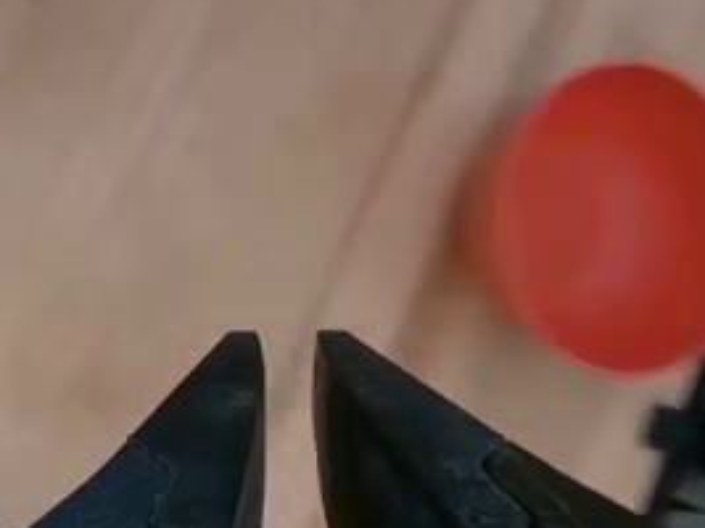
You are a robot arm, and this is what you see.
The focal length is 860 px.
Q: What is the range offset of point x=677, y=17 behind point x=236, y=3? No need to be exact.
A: Approximately 0.11 metres.
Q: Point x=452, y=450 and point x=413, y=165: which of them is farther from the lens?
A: It's point x=413, y=165.
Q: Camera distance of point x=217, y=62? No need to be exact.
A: It's roughly 0.41 metres from the lens.
